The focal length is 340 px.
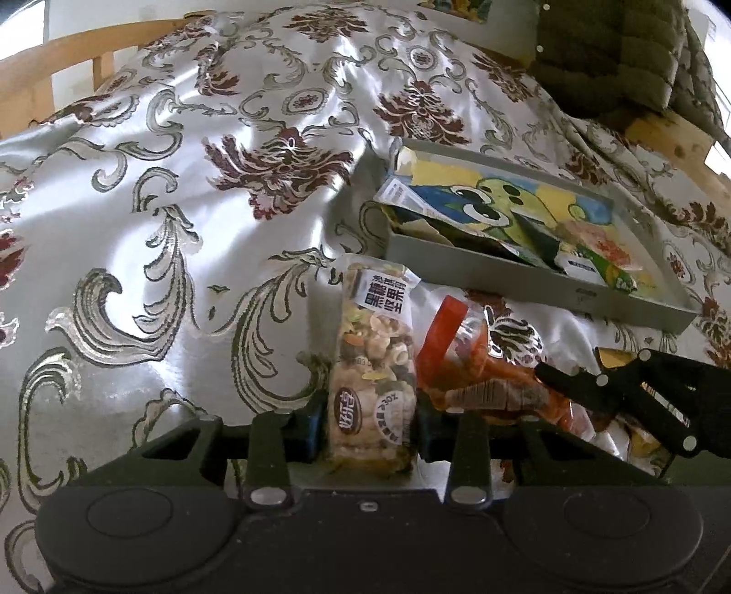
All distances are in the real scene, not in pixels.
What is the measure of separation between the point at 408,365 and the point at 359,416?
3.3 centimetres

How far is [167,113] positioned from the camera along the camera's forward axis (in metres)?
0.259

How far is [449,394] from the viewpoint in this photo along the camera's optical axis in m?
0.172

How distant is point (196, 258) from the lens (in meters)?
0.180

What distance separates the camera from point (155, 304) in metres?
0.148

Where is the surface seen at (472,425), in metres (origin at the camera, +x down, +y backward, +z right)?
(0.031, -0.091, 0.029)

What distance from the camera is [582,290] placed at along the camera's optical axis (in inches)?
9.41

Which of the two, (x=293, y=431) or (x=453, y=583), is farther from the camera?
(x=293, y=431)

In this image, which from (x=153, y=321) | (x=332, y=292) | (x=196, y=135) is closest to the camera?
(x=153, y=321)

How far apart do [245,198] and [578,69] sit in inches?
35.40

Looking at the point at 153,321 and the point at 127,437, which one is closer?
the point at 127,437

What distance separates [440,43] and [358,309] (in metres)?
0.695

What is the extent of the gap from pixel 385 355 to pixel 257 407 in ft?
0.223

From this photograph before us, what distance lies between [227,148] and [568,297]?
33.7cm

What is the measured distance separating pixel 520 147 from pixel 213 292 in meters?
0.578

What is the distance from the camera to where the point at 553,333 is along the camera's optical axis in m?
0.250

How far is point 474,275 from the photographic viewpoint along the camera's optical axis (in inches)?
9.64

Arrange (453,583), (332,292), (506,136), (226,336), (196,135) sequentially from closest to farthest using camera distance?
(453,583) < (226,336) < (332,292) < (196,135) < (506,136)

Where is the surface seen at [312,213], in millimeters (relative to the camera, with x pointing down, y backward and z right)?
(-75, -239, -42)

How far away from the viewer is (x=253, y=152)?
328 mm

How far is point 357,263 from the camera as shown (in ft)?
0.582

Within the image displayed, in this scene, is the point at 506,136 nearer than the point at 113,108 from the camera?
No

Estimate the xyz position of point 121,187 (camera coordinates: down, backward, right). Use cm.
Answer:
(-8.7, -17.3, -16.8)
